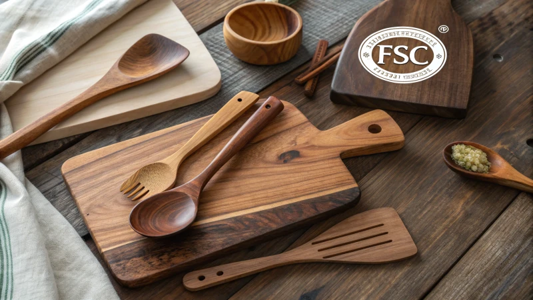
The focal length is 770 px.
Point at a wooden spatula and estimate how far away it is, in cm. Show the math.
Location: (325, 247)
Edges: (183, 281), (407, 231)
Size in pixels = √((407 − 183)² + (281 − 231)²) = 230 px
Physical size ≈ 28.0 cm
Distance from the camera = focal length × physical size / size in pixels = 770 × 28.0 / 230 = 93.7 cm
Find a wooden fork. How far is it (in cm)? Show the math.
Location: (170, 164)
Edges: (128, 197), (254, 93)
Size in pixels = √((254 − 128)² + (197 − 93)²) = 163 px
Physical size ≈ 20.9 cm
Distance from the camera = focal length × physical size / size in pixels = 770 × 20.9 / 163 = 98.7 cm
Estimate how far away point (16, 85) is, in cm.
107.9
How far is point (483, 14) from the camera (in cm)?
129.3
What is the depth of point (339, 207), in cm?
96.5
